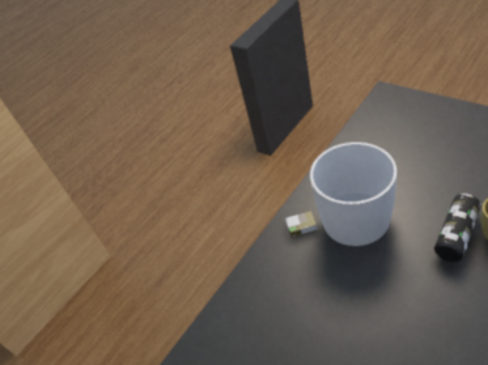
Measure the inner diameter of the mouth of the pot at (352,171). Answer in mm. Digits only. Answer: 150
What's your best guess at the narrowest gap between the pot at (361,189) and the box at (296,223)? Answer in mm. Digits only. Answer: 12
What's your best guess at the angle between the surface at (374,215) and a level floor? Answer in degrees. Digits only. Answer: 87
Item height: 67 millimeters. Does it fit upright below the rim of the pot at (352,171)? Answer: yes
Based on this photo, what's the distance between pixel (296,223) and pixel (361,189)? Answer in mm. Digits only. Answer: 159
